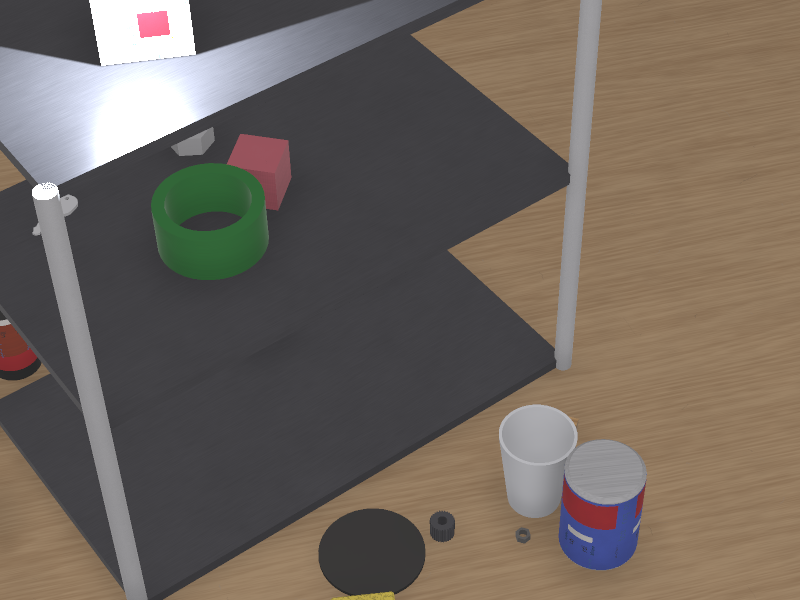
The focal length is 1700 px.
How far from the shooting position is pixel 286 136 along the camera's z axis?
1610 millimetres

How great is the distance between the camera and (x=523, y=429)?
5.298 ft

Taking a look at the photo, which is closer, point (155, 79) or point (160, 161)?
point (155, 79)

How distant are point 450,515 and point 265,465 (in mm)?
192

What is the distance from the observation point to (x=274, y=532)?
161.7 centimetres

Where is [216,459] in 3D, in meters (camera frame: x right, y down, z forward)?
(-0.180, 0.156, 1.667)

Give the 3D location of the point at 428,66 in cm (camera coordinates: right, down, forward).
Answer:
(2.8, -23.1, 167.9)

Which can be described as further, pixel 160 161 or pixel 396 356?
pixel 396 356

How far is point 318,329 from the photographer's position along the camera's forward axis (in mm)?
1785

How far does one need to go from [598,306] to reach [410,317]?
203mm

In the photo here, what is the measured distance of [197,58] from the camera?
1.28 m

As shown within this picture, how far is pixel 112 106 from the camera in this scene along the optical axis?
1.24 meters

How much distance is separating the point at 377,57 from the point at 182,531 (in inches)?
19.78

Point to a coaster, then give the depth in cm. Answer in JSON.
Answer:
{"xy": [371, 552], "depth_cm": 159.7}

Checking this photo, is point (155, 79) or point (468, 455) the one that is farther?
point (468, 455)

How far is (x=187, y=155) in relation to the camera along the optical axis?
5.224ft

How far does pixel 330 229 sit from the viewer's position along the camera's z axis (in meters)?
1.52

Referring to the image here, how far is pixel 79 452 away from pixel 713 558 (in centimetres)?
62.2
